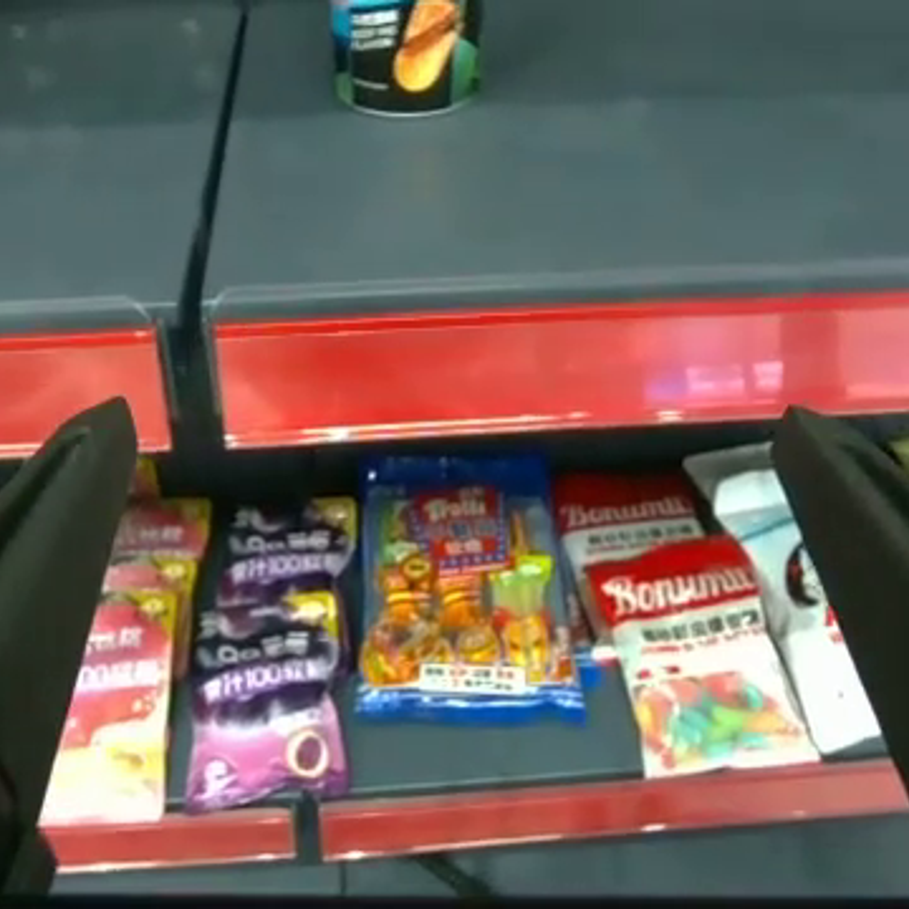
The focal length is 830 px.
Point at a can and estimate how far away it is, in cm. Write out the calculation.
Pixel: (402, 39)
Endpoints: (334, 58), (475, 58)
Size in pixels = 475 - 334 = 141 px
Physical size ≈ 6.1 cm
Depth = focal length × physical size / size in pixels = 830 × 6.1 / 141 = 35.9 cm
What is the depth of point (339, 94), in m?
0.369
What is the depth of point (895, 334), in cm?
27.1
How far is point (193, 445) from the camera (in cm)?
27.6
